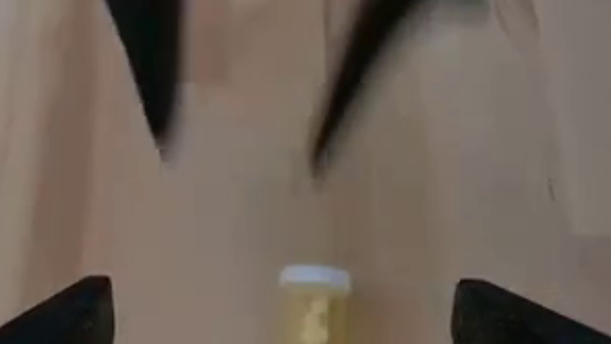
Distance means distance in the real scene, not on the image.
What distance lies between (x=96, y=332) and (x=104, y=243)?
0.691 ft

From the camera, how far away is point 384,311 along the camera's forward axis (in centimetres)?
26.6

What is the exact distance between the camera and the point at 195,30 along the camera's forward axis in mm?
336

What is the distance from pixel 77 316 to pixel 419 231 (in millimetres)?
209

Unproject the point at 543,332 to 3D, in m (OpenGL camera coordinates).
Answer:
(0.030, -0.020, -0.087)

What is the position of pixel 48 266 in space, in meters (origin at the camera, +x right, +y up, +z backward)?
(-0.117, -0.043, -0.292)

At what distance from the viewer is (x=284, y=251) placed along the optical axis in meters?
0.282

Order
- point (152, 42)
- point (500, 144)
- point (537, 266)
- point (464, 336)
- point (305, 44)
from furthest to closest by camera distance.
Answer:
1. point (305, 44)
2. point (500, 144)
3. point (537, 266)
4. point (152, 42)
5. point (464, 336)

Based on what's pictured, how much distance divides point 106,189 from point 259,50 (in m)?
0.099

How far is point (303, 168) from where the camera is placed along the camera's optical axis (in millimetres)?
296

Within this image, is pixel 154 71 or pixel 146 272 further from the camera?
pixel 146 272

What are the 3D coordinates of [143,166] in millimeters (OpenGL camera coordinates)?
(-76, 2, -307)

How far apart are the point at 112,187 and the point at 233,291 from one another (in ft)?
0.255

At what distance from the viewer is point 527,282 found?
26.5 cm

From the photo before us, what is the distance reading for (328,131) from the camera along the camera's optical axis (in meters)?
0.211

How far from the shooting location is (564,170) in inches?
11.09

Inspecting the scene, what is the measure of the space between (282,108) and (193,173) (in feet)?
0.165

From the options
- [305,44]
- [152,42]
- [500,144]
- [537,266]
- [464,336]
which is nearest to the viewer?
[464,336]

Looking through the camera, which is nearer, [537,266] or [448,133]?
[537,266]

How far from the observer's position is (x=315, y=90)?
31.2 centimetres

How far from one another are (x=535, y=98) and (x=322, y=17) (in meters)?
0.104

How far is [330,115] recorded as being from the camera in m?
0.206
